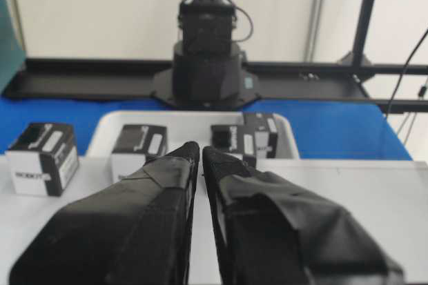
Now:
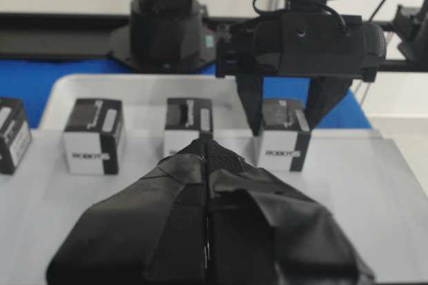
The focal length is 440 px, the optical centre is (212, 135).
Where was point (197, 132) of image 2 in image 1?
[240, 155]
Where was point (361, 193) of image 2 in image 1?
[410, 221]
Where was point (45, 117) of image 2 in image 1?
[91, 148]
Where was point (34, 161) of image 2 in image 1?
[81, 185]
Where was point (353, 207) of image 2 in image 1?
[402, 235]
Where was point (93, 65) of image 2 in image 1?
[136, 104]
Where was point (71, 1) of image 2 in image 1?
[114, 53]
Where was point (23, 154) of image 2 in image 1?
[71, 177]
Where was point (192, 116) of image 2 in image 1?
[235, 140]
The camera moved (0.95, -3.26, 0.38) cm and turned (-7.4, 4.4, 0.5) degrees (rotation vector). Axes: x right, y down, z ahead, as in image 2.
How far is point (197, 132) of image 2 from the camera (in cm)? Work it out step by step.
Same point in image 1: (240, 155)
Lens distortion: small
With the camera's turn undone = (240, 155) rotated by (7.4, -4.4, -0.5) degrees = (206, 98)
Shift in y = 98 − 132 = -34 px
Pixels from centre = 98 − 135 = -37 px
Depth = (focal length × move down − pixels from centre × move ahead) / shift = (440 × (-3.26) − (-37) × 0.38) / (-34) = (-1434.4 − (-14.06)) / (-34) = -1420.34 / (-34) = 41.8 cm
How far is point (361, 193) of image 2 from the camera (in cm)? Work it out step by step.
Same point in image 1: (410, 221)
Lens distortion: small
With the camera's turn undone = (410, 221) rotated by (7.4, -4.4, -0.5) degrees = (368, 160)
Shift in y = 160 − 193 = -33 px
Pixels from centre = 160 − 135 = 25 px
Depth = (focal length × move down − pixels from centre × move ahead) / shift = (440 × (-3.26) − 25 × 0.38) / (-33) = (-1434.4 − 9.5) / (-33) = -1443.9 / (-33) = 43.8 cm
